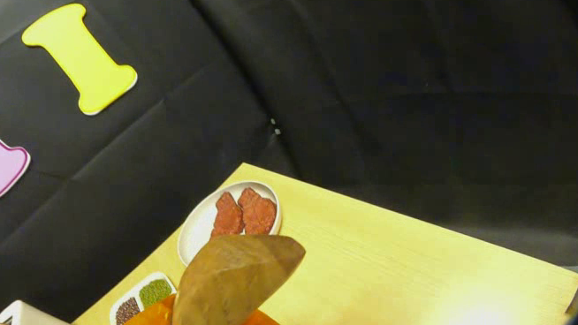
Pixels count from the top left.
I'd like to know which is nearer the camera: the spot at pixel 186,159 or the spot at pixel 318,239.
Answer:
the spot at pixel 318,239
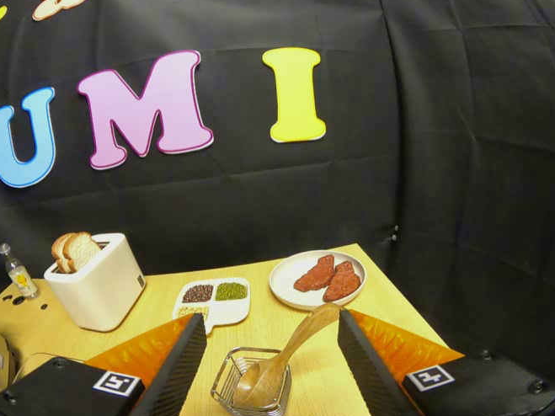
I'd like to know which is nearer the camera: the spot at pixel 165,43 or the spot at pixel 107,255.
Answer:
the spot at pixel 107,255
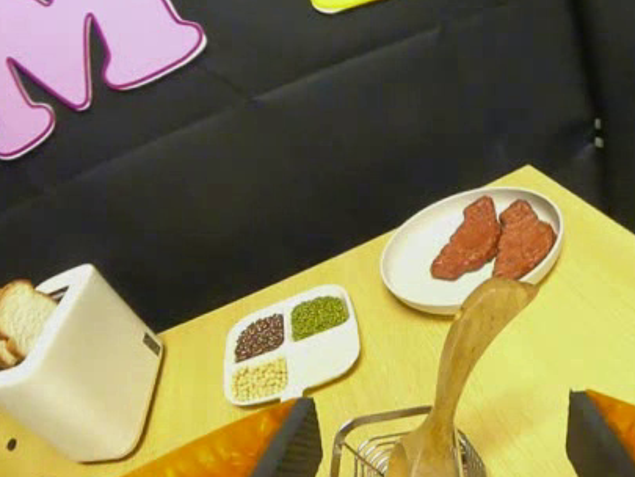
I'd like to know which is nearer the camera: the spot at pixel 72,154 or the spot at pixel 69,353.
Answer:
the spot at pixel 69,353
